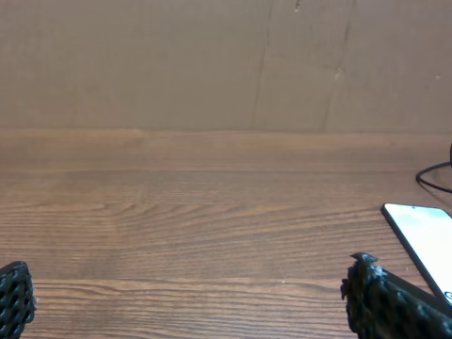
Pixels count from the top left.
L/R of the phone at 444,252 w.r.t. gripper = right
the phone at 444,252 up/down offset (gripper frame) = down: 15.1 centimetres
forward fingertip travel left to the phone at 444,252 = 18.3 centimetres
